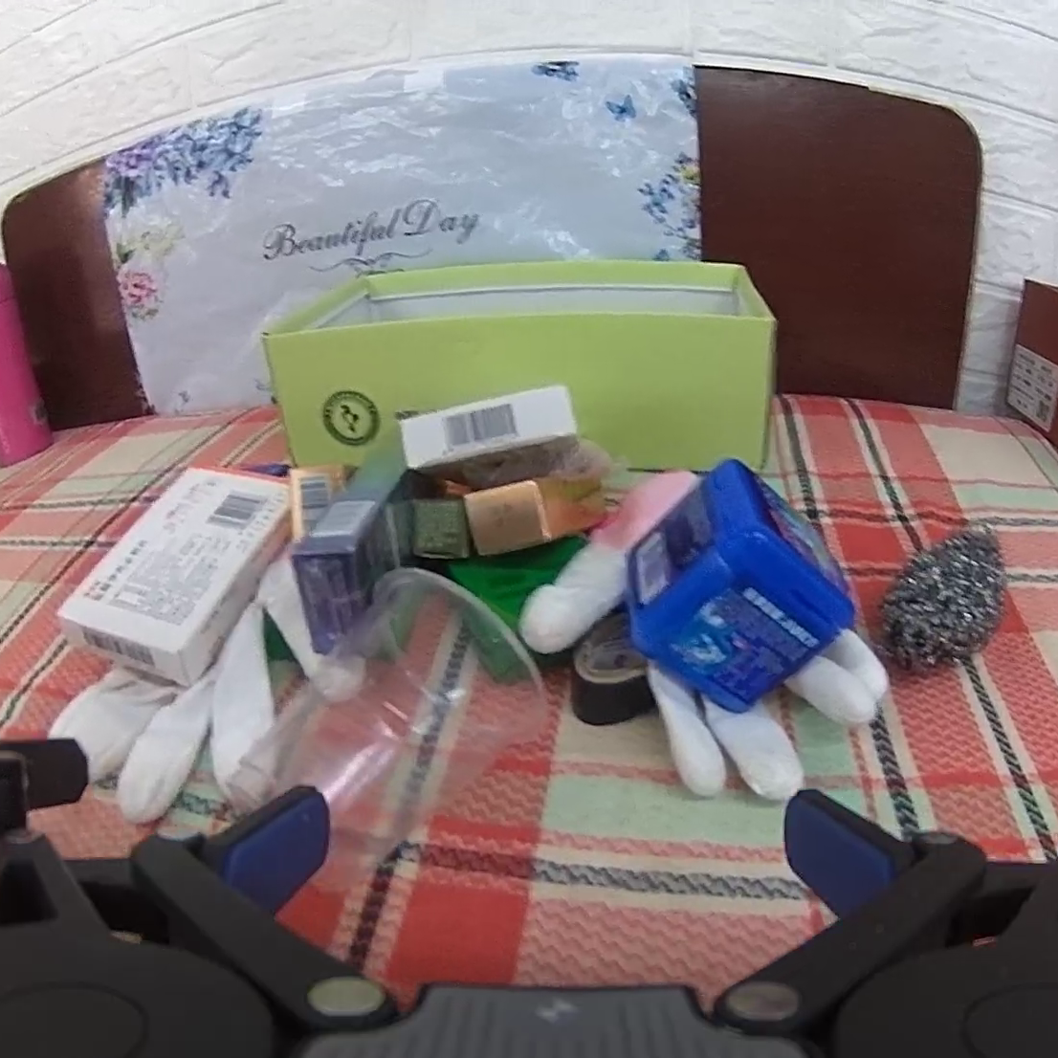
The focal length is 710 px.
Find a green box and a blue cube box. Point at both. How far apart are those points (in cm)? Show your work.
Green box: at (660, 351), depth ≈ 33.5 cm
Blue cube box: at (735, 589), depth ≈ 20.7 cm
Offset in the image plane ≈ 12.5 cm
Depth offset = 33.5 − 20.7 = 12.8 cm
Total distance = √(offset in the image plane² + depth offset²) = √(12.5² + 12.8²) = 17.9 cm
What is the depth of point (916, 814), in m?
0.198
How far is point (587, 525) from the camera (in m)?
0.299
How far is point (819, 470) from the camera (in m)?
0.382
